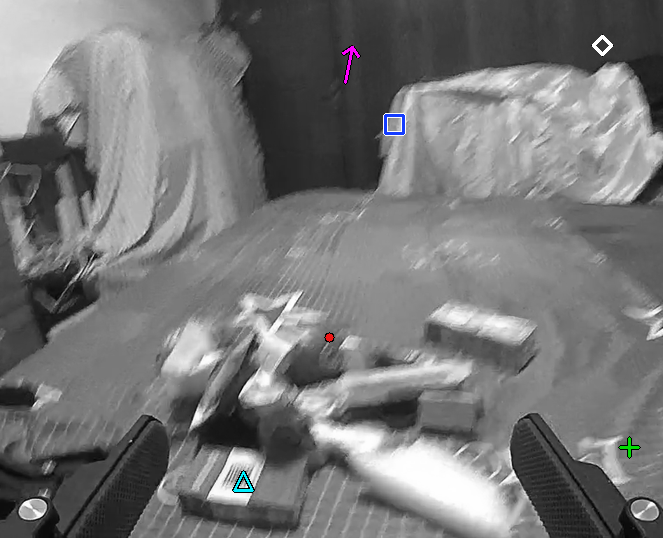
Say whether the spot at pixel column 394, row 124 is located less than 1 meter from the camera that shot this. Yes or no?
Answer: no
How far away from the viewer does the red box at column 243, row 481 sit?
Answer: 0.273 meters
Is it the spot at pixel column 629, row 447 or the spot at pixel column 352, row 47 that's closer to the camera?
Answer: the spot at pixel column 629, row 447
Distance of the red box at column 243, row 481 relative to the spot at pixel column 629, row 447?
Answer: 0.324 meters
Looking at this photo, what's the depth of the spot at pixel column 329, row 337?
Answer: 0.443 meters
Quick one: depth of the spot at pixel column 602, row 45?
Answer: 1.658 meters
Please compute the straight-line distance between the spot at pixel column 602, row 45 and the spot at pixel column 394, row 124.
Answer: 1.267 meters
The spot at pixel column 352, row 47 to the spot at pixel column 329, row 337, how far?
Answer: 1.984 meters
